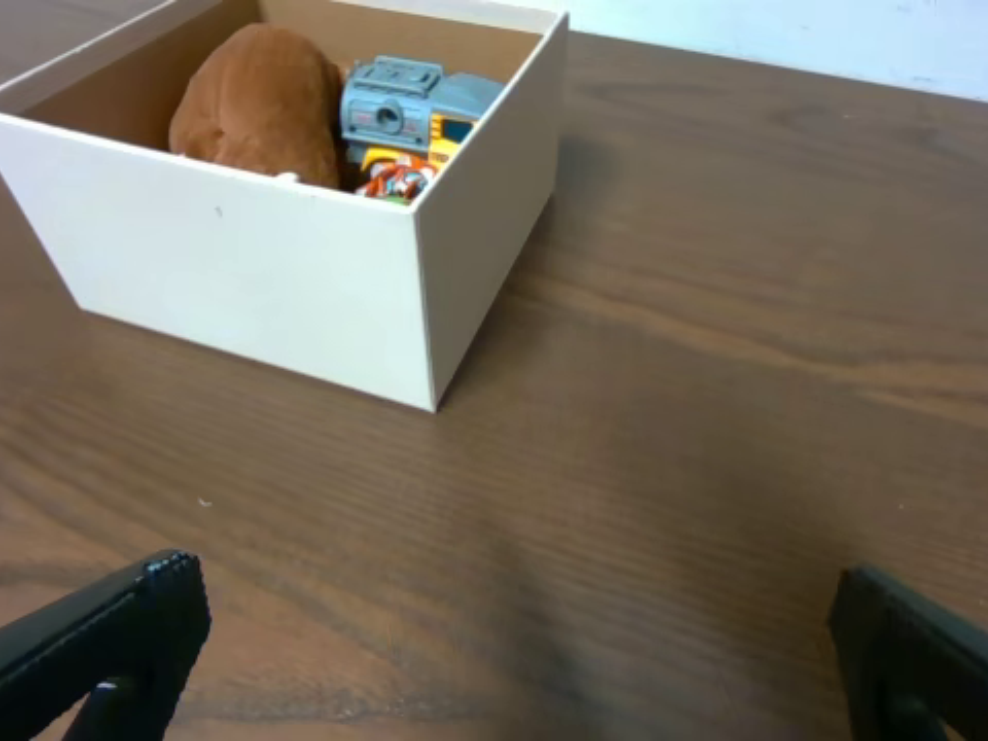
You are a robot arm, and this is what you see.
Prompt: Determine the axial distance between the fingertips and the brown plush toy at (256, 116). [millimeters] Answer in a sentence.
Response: Along the gripper's pointing direction, the brown plush toy at (256, 116) lies ahead of the fingertips by 258 mm.

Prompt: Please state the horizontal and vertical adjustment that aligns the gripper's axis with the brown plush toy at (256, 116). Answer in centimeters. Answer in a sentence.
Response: Aligning the claw with the brown plush toy at (256, 116) in the gripper's frame takes 12.1 cm to the left and 4.9 cm up.

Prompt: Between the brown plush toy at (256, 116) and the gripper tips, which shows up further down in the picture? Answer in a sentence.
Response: The gripper tips are further down in the picture.

